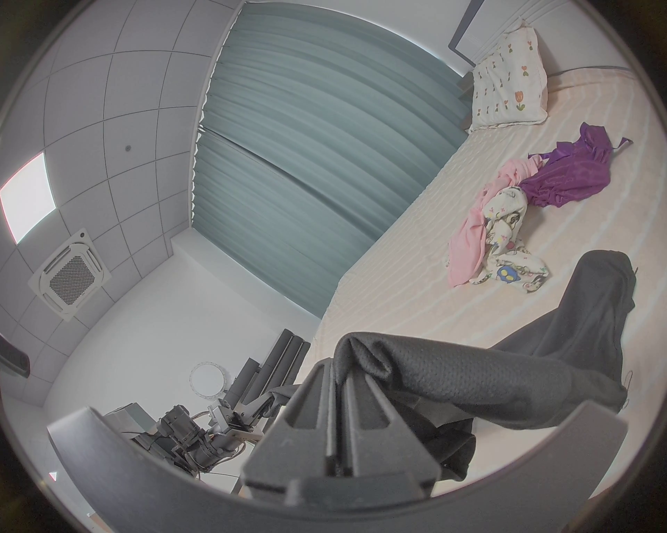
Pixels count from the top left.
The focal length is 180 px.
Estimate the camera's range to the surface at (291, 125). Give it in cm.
Somewhere near 137.1 cm.

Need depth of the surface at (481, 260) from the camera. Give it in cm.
About 31.3 cm.

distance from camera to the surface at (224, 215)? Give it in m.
I'd estimate 2.272 m.

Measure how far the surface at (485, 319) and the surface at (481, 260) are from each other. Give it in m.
About 0.120 m, straight-line.

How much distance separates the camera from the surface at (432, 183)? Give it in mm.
The depth is 1015 mm.

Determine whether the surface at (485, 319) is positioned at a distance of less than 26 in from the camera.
Yes.

